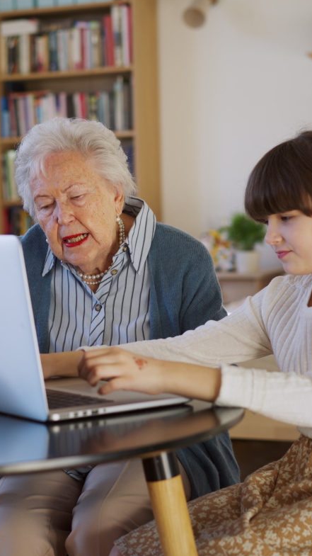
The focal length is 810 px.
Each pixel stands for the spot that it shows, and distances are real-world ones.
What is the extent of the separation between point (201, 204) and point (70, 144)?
2.98m

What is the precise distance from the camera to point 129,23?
14.2 ft

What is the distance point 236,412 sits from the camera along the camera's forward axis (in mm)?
1118

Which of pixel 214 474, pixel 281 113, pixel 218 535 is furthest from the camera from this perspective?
pixel 281 113

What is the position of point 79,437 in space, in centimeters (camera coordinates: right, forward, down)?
(-9, 100, 20)

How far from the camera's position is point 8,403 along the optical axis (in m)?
1.13

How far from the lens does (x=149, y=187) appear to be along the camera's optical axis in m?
4.58

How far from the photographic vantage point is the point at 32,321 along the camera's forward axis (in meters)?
1.01

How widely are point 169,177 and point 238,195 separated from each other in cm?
43

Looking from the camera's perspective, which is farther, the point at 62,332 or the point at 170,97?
the point at 170,97

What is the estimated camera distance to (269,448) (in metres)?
3.35

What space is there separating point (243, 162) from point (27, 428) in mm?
3629

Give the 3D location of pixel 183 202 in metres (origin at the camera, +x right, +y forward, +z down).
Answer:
(0.16, 4.68, -0.44)

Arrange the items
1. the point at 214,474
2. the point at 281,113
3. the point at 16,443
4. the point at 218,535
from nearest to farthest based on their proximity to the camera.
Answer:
the point at 16,443
the point at 218,535
the point at 214,474
the point at 281,113

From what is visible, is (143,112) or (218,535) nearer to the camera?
(218,535)

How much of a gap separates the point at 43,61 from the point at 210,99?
97 centimetres

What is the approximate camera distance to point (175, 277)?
170 cm

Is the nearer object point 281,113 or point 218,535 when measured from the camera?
point 218,535

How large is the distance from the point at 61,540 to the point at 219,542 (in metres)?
0.40

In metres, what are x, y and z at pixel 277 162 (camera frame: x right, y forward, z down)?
(0.20, 1.33, -0.19)

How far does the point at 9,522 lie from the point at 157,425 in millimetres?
448

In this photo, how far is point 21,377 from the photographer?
1054 mm

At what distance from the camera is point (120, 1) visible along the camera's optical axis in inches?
169
